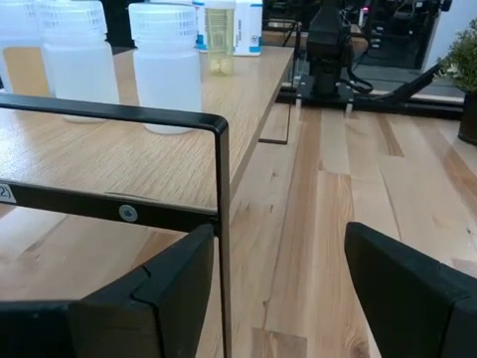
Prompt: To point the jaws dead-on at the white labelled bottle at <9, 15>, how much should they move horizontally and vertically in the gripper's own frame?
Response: 146 millimetres left, then 83 millimetres up

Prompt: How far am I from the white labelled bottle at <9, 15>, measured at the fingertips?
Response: 197 millimetres

